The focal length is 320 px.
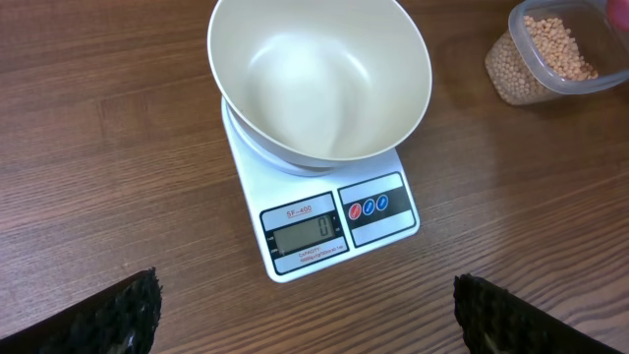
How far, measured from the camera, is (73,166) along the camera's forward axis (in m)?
0.262

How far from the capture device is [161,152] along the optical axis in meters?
0.282

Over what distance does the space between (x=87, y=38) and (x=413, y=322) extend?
401mm

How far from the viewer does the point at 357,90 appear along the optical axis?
299mm

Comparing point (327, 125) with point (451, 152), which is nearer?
point (327, 125)

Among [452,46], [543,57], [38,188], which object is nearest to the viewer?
[38,188]

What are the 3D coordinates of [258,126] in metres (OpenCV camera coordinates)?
(-0.047, -0.043, 0.263)

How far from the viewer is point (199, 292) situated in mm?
258

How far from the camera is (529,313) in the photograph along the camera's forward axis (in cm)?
7.0

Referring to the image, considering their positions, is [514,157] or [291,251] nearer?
[291,251]

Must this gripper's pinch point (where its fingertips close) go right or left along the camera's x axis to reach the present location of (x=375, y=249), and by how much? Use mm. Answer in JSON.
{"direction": "right", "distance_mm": 58}

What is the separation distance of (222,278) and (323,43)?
9.10 inches

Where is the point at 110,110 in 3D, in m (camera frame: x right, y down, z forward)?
(-0.183, -0.060, 0.282)

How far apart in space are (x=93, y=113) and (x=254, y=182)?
0.156m

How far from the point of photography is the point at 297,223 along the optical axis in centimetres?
27.3

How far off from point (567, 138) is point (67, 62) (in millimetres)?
561

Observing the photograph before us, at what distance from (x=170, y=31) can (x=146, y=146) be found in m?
0.124

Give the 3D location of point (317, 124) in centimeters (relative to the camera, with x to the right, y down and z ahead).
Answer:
(0.2, -4.7, 28.1)

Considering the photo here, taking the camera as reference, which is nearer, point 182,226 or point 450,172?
point 182,226

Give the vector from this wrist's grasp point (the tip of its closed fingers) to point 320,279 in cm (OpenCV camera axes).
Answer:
(0.6, 5.6, 18.7)

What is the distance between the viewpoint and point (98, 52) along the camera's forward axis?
29.5cm

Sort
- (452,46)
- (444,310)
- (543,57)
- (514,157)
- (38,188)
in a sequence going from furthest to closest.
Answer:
(452,46), (514,157), (543,57), (444,310), (38,188)

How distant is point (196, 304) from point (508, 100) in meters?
0.406

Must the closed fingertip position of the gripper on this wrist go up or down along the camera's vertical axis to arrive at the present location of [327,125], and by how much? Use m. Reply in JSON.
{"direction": "up", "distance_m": 0.080}

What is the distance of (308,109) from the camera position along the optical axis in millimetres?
282

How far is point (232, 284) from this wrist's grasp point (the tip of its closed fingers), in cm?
19.1

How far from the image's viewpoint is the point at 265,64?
0.281 metres
